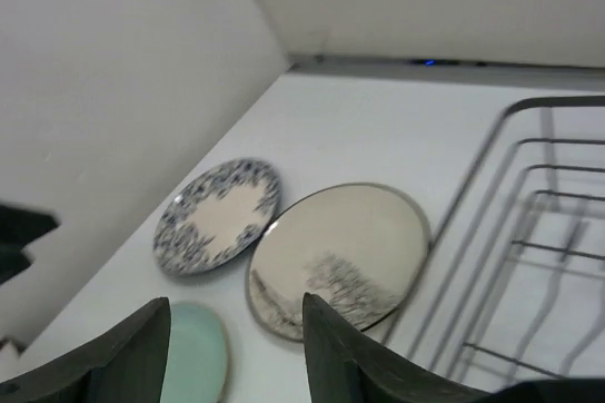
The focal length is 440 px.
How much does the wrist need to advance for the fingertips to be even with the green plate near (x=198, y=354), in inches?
I'd say 5.9 in.
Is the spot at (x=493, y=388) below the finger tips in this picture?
Yes.
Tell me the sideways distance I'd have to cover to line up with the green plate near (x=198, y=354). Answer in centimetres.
Roughly 5.4 cm to the left.
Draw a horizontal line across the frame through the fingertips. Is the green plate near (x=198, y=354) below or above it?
In the frame, the green plate near (x=198, y=354) is below the fingertips.
